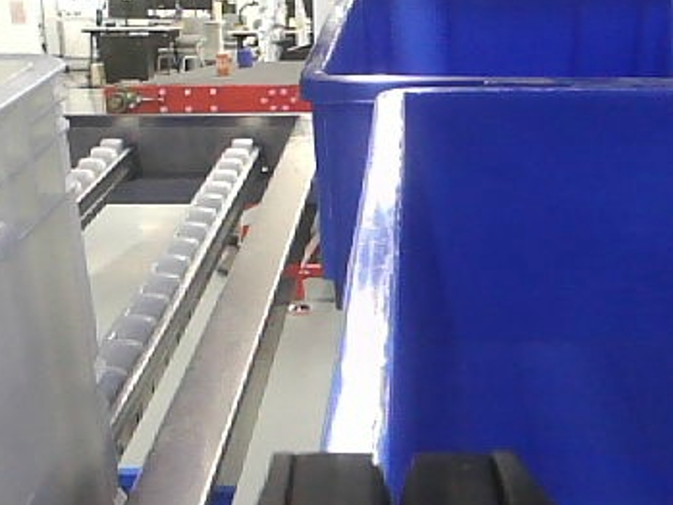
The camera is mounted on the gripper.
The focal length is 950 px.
The point at (494, 280) has a depth from the camera of 59.9 centimeters.
The blue bin at pixel (641, 340) has a depth from the camera of 59.9 centimeters.
The point at (430, 342) is at a depth of 59.7 centimeters.
